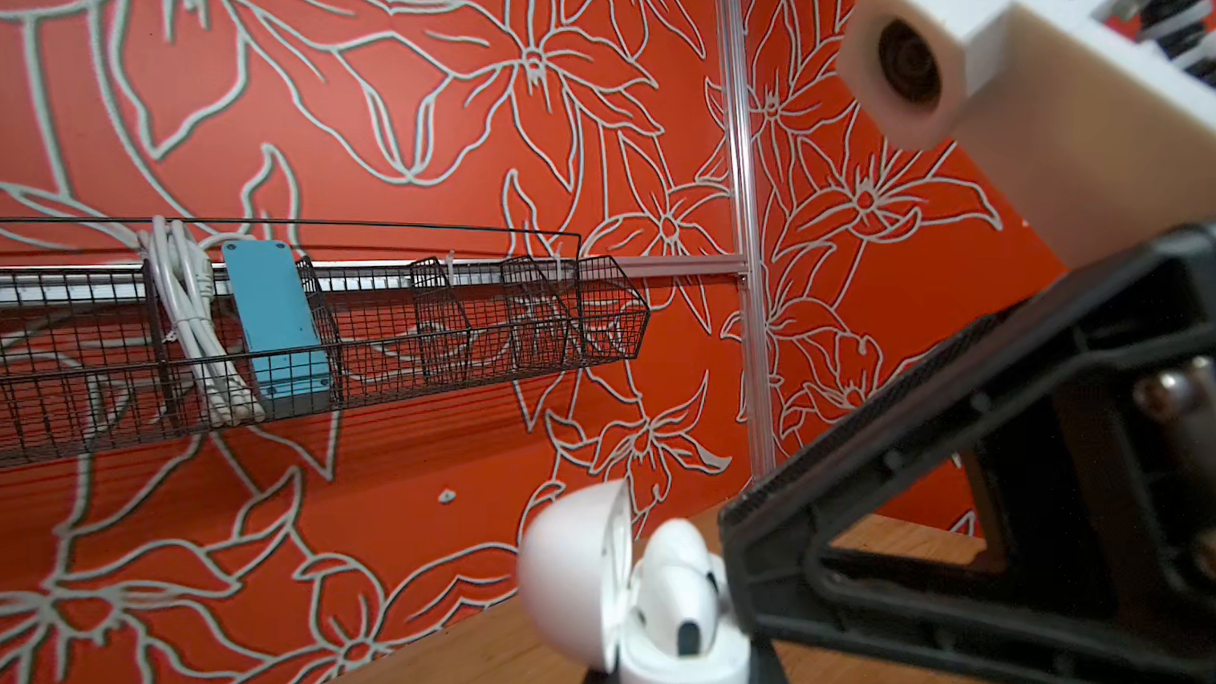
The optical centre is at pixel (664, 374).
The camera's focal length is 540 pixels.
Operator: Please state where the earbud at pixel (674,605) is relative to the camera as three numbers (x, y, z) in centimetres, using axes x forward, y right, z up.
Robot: [8.3, -0.1, -3.5]
